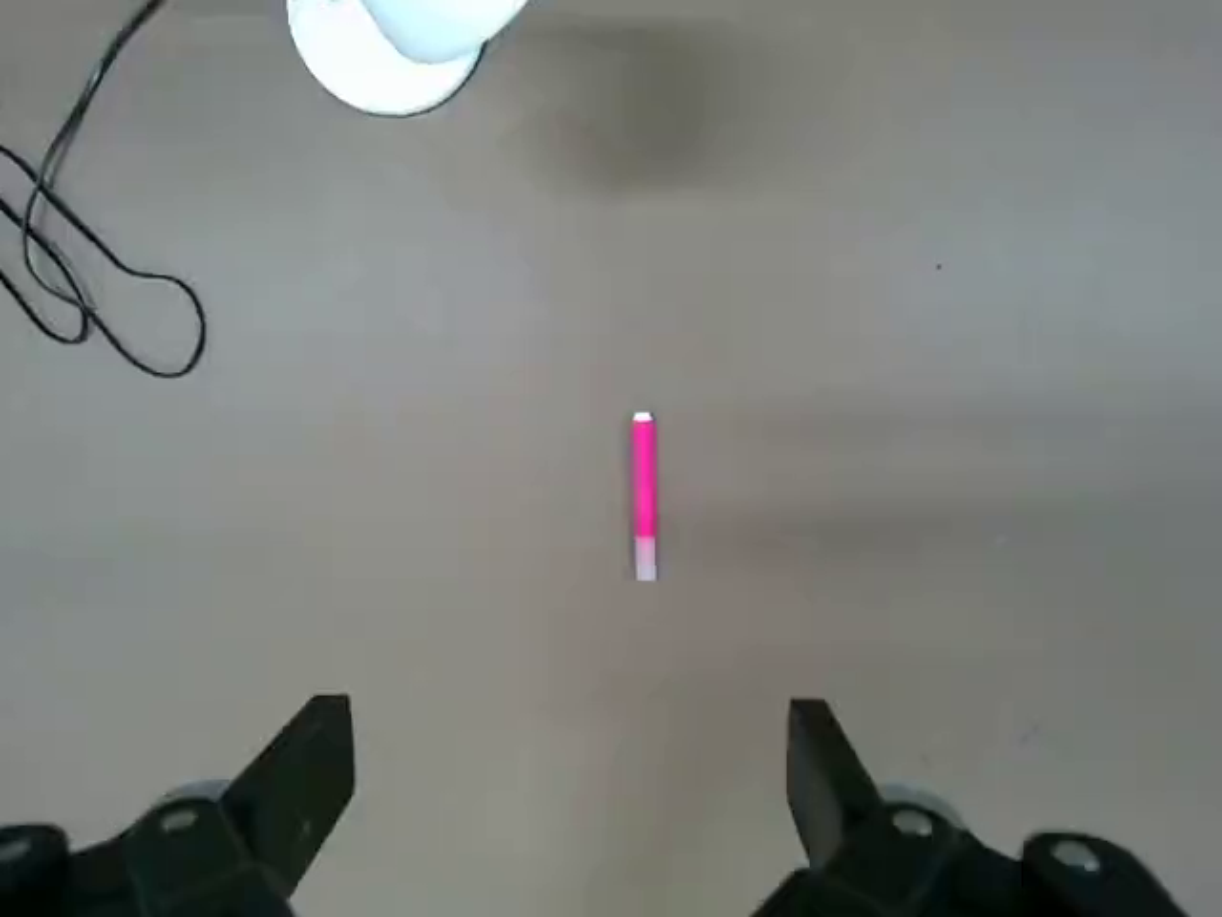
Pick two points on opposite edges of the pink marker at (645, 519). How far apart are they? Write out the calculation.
Real size ~ 13.3 cm
Opposite edges: (645, 413), (645, 581)
Size in pixels = 581 - 413 = 168 px
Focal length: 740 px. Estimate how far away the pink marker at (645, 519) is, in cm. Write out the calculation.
Distance = focal length * real size / size in pixels = 740 * 13.3 / 168 = 58.6 cm
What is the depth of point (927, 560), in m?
0.593
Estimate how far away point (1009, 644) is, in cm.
60.5
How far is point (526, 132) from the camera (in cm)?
54.0
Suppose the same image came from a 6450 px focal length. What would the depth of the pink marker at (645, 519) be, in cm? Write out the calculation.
Distance = focal length * real size / size in pixels = 6450 * 13.3 / 168 = 510.6 cm
